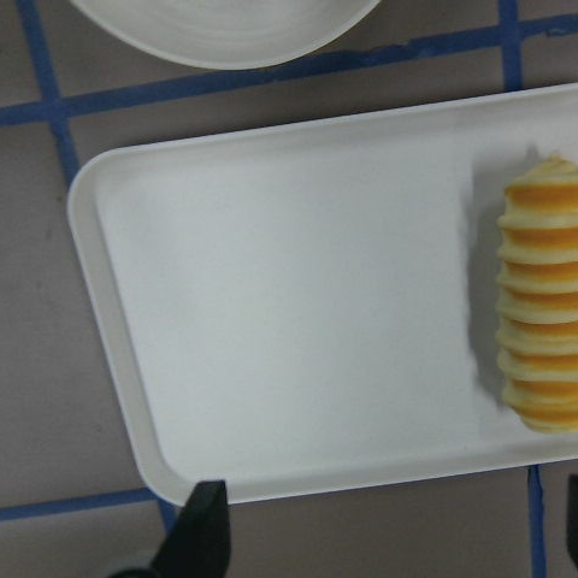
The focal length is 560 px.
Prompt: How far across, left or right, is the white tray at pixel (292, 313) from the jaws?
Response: Roughly 4.8 cm left.

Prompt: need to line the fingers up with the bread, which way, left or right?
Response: Right, no doubt.

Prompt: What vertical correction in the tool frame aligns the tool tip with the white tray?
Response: You need 2.4 cm up.

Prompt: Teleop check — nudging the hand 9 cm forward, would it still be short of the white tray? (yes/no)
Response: yes

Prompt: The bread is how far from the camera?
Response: Maybe 28.5 cm.

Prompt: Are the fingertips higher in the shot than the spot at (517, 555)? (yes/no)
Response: Yes.

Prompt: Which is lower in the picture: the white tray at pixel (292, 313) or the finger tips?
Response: The finger tips are lower in the picture.

